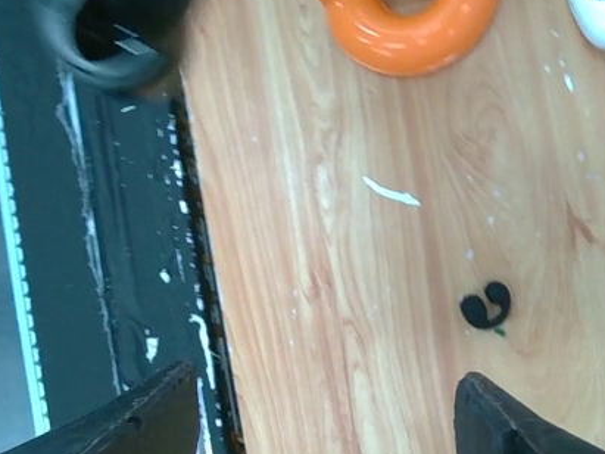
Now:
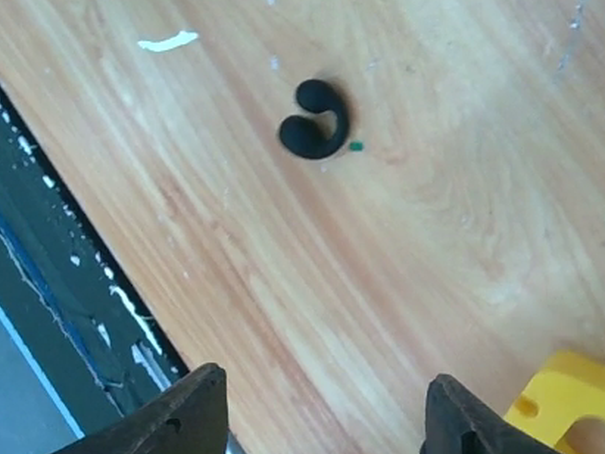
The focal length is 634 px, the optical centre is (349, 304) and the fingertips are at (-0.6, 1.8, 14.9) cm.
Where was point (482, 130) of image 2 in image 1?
[587, 365]
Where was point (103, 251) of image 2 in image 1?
[206, 286]
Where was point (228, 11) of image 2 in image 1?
[455, 207]
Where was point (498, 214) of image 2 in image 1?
[572, 414]
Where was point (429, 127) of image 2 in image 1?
[556, 347]
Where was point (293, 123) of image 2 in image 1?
[475, 299]
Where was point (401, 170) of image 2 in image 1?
[523, 360]
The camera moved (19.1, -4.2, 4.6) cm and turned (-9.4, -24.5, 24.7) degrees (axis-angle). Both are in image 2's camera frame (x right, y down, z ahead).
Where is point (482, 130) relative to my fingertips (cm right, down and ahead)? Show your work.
Match in image 1: (587, 365)
Lens distortion: small
Without the rotation = (587, 365) rotated by (9.4, 24.5, -24.7) degrees = (961, 52)
Shift in x = 961 - 482 = 479 px
Pixels from centre = 961 - 349 = 612 px
Depth = (focal length * move right - pixels from centre * move ahead) / shift = (634 * 19.1 - 612 * 4.6) / 479 = (12109.4 - 2815.2) / 479 = 9294.2 / 479 = 19.4 cm
Right of the camera = (x - centre x) * depth / focal length = (482 - 349) * 19.4 / 634 = 4.1 cm
Down from the camera = (y - centre y) * depth / focal length = (130 - 304) * 19.4 / 634 = -5.3 cm
From the fingertips = (right, down, depth) - fingertips = (4.1, -5.3, 19.4) - (-0.6, 1.8, 14.9) = (4.7, -7.1, 4.5) cm
Between the fingers? no
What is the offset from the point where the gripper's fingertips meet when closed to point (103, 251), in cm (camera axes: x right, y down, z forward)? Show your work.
Match in image 1: (206, 286)
Lens distortion: small
Without the rotation = (206, 286) rotated by (9.4, 24.5, -24.7) degrees = (456, 186)
Shift in x = 456 - 103 = 353 px
Pixels from centre = 456 - 349 = 107 px
Depth = (focal length * move right - pixels from centre * move ahead) / shift = (634 * 19.1 - 107 * 4.6) / 353 = (12109.4 - 492.2) / 353 = 11617.2 / 353 = 32.9 cm
Right of the camera = (x - centre x) * depth / focal length = (103 - 349) * 32.9 / 634 = -12.8 cm
Down from the camera = (y - centre y) * depth / focal length = (251 - 304) * 32.9 / 634 = -2.8 cm
From the fingertips = (right, down, depth) - fingertips = (-12.8, -2.8, 32.9) - (-0.6, 1.8, 14.9) = (-12.2, -4.6, 18.0) cm
Between the fingers? no
